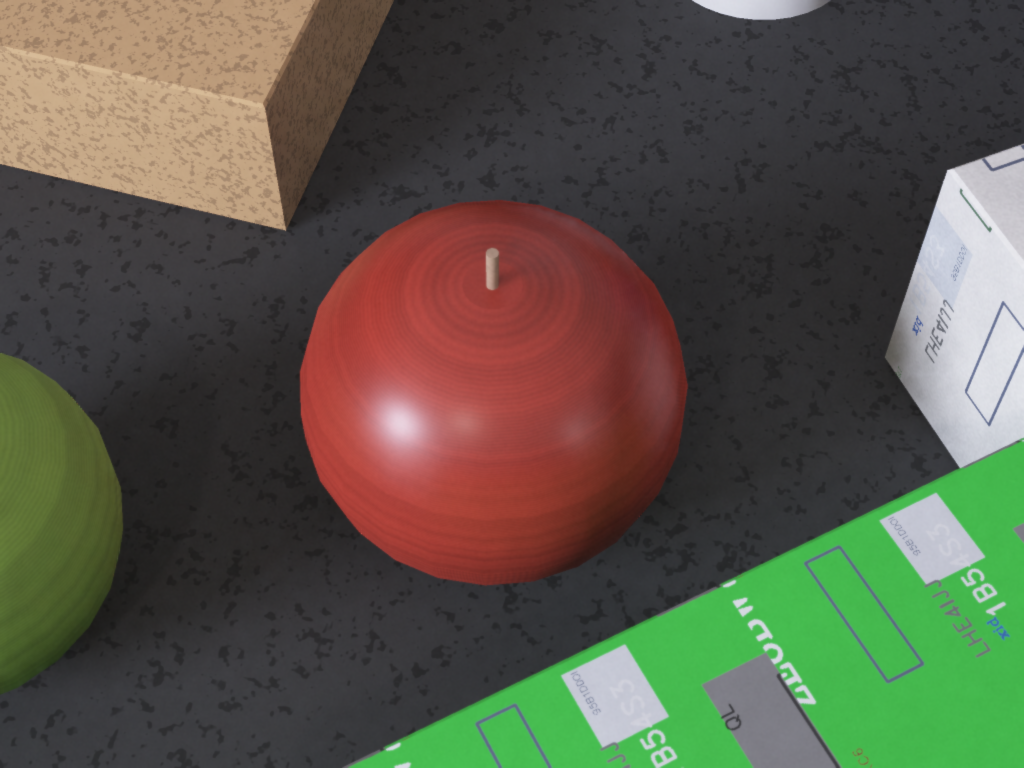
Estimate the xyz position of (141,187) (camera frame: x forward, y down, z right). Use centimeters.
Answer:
(44.0, -5.2, -9.8)

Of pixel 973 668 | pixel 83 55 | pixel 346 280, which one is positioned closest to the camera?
pixel 973 668

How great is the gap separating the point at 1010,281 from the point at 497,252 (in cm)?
11.1

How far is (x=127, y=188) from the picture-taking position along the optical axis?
443mm

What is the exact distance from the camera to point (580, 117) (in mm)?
462

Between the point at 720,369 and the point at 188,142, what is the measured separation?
0.146 metres

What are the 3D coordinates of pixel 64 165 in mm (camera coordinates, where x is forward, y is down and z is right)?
(442, -58, -119)

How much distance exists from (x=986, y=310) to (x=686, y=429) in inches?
3.13

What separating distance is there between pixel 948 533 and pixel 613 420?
6.8 cm

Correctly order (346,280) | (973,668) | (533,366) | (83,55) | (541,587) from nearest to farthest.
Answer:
1. (973,668)
2. (533,366)
3. (346,280)
4. (541,587)
5. (83,55)

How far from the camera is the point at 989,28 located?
0.482m

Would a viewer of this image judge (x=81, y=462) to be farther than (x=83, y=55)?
No

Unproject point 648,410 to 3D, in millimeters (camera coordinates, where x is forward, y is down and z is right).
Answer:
(337, 5, 28)

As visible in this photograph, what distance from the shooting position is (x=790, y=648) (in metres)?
0.300

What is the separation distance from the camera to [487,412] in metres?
0.323

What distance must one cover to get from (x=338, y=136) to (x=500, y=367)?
0.510 ft

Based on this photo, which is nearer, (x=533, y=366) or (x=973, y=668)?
(x=973, y=668)

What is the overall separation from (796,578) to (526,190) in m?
0.171

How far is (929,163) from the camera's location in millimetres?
453

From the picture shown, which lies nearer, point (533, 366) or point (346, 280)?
point (533, 366)

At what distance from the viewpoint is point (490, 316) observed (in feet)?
1.075

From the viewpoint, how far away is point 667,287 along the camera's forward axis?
1.407 feet

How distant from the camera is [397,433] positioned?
327mm
